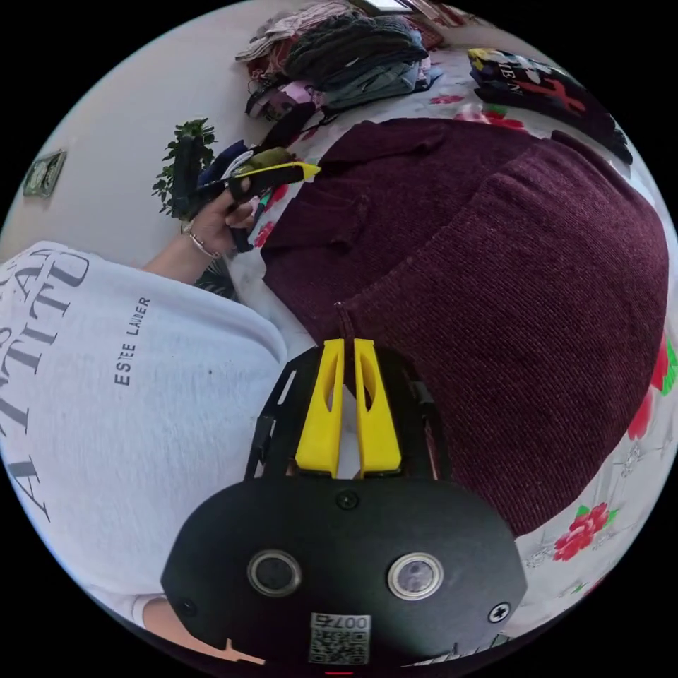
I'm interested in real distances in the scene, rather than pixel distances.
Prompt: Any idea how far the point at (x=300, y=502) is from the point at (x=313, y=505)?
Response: 0.4cm

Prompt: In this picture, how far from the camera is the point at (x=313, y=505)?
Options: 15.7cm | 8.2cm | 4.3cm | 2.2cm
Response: 4.3cm

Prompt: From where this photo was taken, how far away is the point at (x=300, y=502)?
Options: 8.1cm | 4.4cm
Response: 4.4cm

